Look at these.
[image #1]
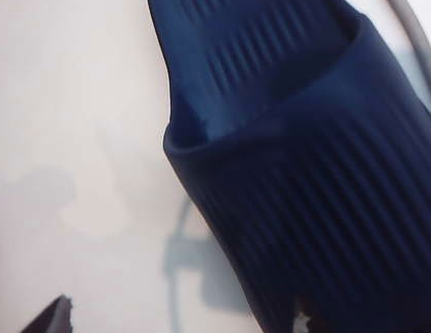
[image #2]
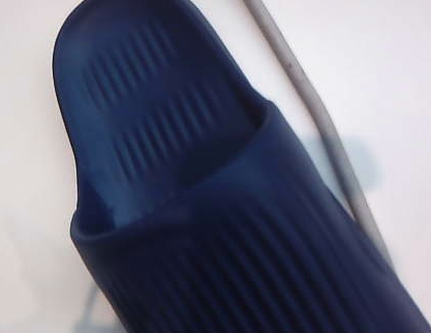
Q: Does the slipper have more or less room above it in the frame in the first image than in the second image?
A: less
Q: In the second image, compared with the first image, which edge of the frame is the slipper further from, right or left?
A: right
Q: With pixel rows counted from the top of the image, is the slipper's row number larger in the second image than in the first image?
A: yes
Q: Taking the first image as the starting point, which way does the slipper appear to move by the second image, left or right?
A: left
